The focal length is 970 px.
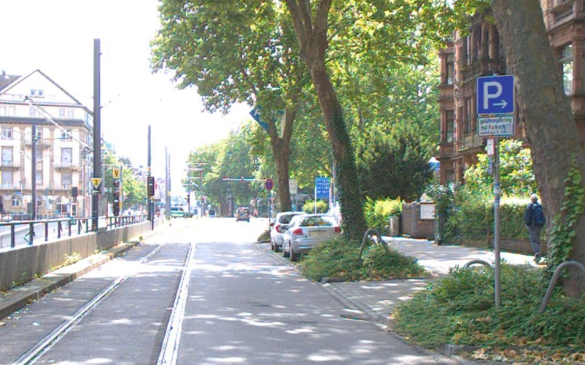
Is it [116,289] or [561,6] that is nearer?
[116,289]

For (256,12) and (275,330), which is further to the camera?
(256,12)

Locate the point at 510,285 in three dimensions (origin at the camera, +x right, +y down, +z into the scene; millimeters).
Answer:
(2547, 1156, 11574)

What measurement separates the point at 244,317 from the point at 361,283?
692 cm

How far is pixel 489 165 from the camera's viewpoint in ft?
130

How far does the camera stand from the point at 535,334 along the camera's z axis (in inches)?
417

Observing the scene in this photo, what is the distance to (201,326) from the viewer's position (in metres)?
12.9

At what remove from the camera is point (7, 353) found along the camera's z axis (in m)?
10.2

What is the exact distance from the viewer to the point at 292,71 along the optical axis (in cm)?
4812

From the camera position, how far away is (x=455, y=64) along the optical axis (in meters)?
61.9

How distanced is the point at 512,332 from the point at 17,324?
6523 mm

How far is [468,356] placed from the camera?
34.4 ft

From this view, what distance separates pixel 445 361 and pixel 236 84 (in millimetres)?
42952

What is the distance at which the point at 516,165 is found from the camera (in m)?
39.5

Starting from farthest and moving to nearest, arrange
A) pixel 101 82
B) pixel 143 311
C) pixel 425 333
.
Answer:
pixel 101 82
pixel 143 311
pixel 425 333

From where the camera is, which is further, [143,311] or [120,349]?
[143,311]

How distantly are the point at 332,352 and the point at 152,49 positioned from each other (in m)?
44.6

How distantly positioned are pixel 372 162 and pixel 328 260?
3637cm

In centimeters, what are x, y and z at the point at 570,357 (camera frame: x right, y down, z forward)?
(280, 169, 999)

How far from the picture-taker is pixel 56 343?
11260 mm

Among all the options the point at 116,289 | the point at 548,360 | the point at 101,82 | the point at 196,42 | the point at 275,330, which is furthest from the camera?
the point at 196,42

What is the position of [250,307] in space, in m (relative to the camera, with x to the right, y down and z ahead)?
(-0.69, 1.94, 15.83)

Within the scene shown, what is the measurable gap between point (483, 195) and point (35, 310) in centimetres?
2366
